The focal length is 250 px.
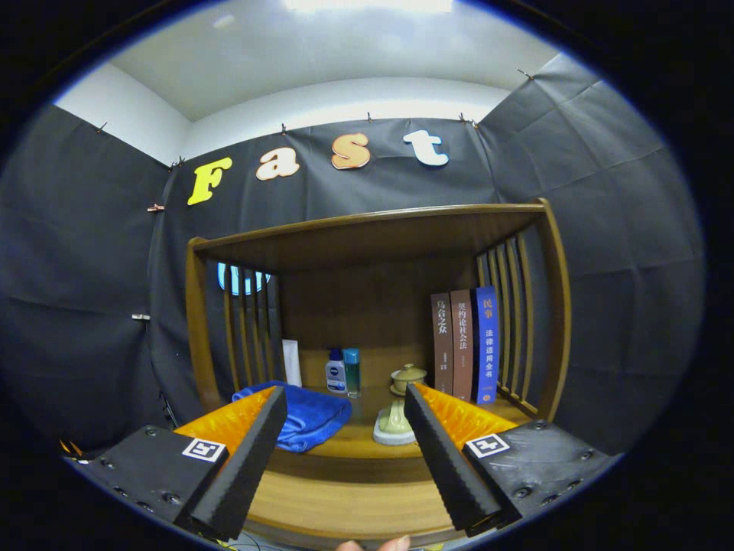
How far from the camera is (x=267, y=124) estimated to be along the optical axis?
1297 millimetres

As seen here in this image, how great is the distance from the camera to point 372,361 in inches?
23.68

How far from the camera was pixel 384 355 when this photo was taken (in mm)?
600

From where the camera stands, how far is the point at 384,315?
2.029 ft

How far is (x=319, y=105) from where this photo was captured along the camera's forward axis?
1317 mm

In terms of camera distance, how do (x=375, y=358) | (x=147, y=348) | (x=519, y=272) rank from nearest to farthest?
1. (x=519, y=272)
2. (x=375, y=358)
3. (x=147, y=348)

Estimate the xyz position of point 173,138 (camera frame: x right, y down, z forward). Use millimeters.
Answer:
(-1516, -1315, 1248)

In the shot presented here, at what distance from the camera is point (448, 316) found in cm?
44.4

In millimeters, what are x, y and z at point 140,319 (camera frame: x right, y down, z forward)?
(-1139, 243, 858)

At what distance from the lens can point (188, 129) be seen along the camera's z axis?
4.629 feet

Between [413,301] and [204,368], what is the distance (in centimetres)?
49.1

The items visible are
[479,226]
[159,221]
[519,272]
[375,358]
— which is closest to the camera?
[479,226]

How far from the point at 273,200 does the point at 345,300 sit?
0.75m

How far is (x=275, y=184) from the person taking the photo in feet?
3.57

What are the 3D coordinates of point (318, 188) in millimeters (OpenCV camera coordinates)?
(-214, -459, 1071)

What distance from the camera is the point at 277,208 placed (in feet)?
3.47

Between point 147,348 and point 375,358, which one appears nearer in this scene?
point 375,358

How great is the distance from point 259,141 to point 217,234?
0.70m

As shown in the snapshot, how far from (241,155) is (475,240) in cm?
135.1

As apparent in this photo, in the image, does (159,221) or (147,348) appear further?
(159,221)

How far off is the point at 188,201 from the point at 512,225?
1488mm

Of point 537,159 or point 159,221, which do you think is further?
point 159,221

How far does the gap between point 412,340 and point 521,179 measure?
3.062 ft
